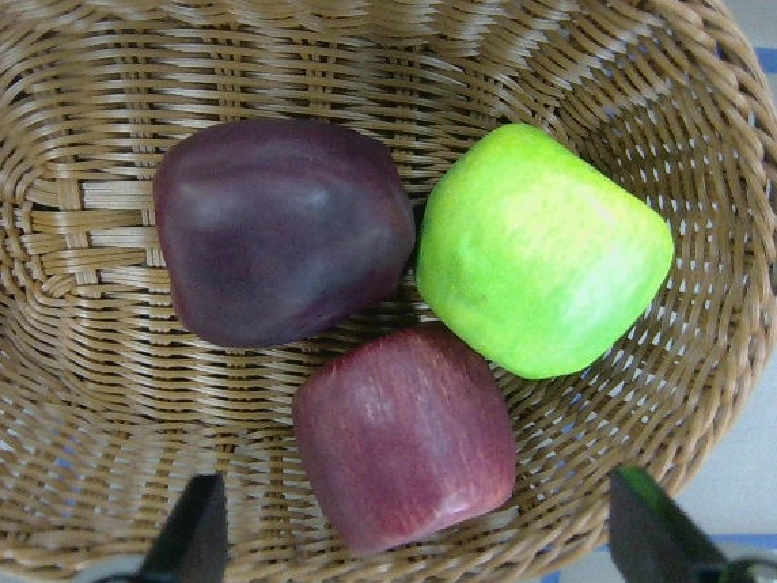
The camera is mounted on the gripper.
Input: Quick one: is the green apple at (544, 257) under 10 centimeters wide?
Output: Yes
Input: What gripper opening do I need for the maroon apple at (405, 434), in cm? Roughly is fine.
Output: 7 centimeters
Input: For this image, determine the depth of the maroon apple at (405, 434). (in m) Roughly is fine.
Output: 0.20 meters
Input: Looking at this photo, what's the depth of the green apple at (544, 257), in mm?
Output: 191 millimeters
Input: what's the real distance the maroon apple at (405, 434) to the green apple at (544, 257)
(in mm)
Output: 72 millimeters
